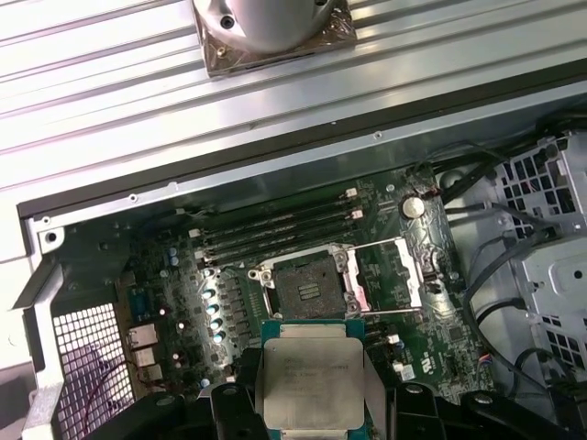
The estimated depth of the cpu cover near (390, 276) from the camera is 33.9 cm.
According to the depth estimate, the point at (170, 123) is 37.5 cm from the camera.
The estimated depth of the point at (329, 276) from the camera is 33.6 cm.
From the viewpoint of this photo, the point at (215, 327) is 33.1 cm away.
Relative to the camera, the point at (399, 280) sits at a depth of 33.8 cm.
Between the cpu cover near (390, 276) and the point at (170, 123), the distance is 26.8 cm.
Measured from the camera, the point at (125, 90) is 37.7 cm away.
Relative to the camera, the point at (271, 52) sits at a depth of 36.9 cm.
